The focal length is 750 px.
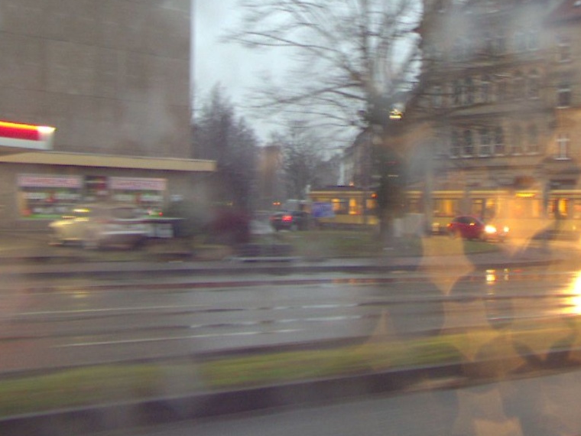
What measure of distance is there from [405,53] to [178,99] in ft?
64.7

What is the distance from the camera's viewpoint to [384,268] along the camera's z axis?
92.7ft

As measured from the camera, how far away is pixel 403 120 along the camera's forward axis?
98.6ft

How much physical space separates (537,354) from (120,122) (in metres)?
38.1

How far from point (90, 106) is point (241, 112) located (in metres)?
13.4

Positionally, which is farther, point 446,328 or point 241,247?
point 241,247

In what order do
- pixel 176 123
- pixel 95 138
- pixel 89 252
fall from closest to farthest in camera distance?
pixel 89 252
pixel 95 138
pixel 176 123

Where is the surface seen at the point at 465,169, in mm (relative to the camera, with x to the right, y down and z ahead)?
(14667, -3928, 64375)

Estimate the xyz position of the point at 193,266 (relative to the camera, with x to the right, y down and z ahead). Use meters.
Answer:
(-2.70, 1.30, 20.80)

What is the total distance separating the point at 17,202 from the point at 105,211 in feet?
56.8

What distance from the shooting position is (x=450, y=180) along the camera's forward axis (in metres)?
53.0

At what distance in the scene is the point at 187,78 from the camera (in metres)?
45.6

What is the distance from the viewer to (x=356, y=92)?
99.0ft

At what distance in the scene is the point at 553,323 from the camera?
26.4 ft

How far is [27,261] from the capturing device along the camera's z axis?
66.8ft

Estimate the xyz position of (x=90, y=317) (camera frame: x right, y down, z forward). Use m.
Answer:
(-2.67, 1.28, 9.92)

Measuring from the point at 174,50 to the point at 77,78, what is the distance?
6683 millimetres

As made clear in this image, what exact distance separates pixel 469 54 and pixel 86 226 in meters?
13.9

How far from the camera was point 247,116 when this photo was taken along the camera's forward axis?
104ft

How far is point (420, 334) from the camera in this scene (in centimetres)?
742

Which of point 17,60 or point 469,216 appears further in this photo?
point 469,216

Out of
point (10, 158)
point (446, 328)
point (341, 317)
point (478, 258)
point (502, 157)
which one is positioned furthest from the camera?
point (502, 157)
